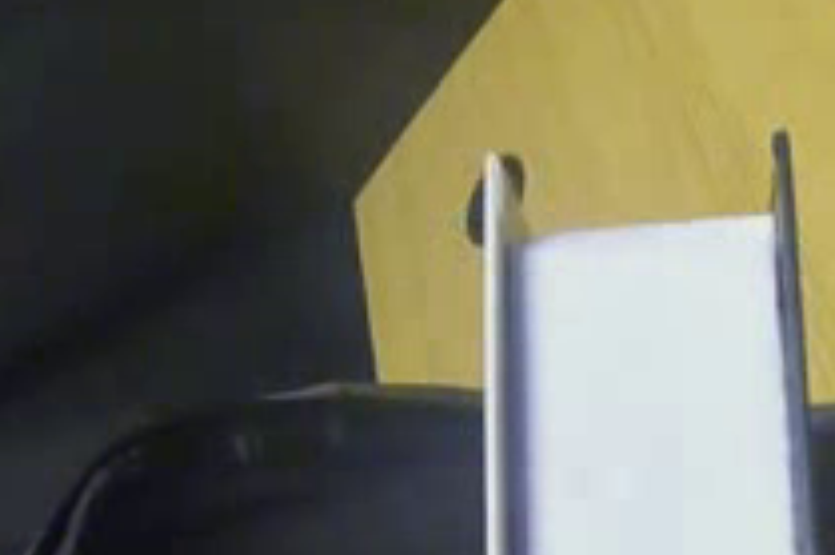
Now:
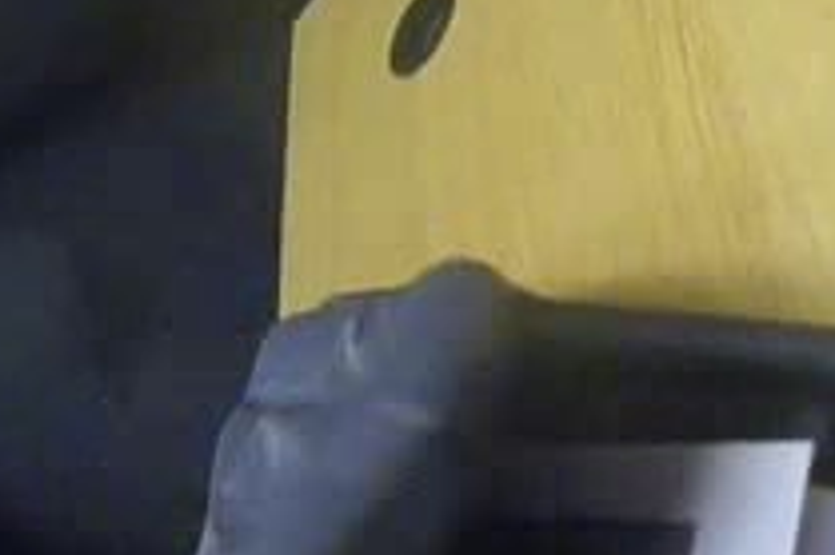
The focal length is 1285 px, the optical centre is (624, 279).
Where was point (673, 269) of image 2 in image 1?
hidden
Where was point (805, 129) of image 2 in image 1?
out of view
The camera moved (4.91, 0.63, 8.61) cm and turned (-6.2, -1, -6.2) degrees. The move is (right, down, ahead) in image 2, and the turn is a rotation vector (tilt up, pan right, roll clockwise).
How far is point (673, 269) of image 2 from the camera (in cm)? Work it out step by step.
Same point in image 1: hidden, so can't triangulate
Depth ~ 40.3 cm
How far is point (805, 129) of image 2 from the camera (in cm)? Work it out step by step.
Same point in image 1: out of view, so can't triangulate
Depth ~ 37.1 cm
